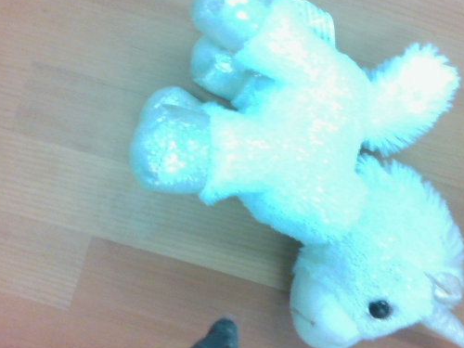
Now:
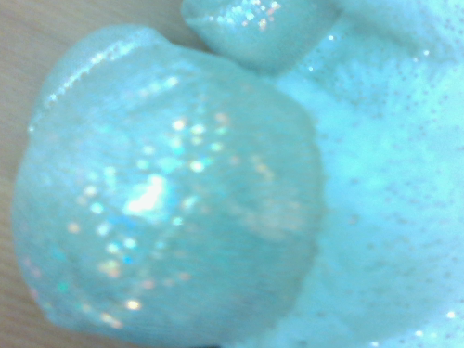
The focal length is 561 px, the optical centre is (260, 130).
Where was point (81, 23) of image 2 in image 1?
[147, 89]
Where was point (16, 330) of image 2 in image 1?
[138, 245]
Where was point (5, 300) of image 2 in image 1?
[130, 230]
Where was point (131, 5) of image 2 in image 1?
[169, 76]
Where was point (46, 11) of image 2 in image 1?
[129, 86]
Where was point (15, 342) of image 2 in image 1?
[138, 251]
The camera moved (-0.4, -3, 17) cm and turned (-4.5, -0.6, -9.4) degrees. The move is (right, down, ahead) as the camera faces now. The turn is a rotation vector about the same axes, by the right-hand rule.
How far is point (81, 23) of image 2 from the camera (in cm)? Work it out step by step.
Match in image 1: (147, 89)
Lens distortion: small
With the camera's turn undone = (147, 89) rotated by (4.5, 0.6, 9.4) degrees = (164, 27)
Shift in x = 164 - 81 = 83 px
Pixels from centre = 164 - 260 = -96 px
Depth = (focal length · move right - pixels from centre · move ahead) / shift = (561 · (-0.4) - (-96) · 17) / 83 = (-224.4 - (-1632)) / 83 = 1407.6 / 83 = 17.0 cm
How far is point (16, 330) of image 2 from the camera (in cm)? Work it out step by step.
Match in image 1: (138, 245)
Lens distortion: small
With the camera's turn undone = (138, 245) rotated by (4.5, 0.6, 9.4) degrees = (132, 179)
Shift in y = 179 - 330 = -151 px
Pixels from centre = 179 - 130 = 49 px
Depth = (focal length · move down - pixels from centre · move ahead) / shift = (561 · (-3) - 49 · 17) / (-151) = (-1683 - 833) / (-151) = -2516 / (-151) = 16.7 cm
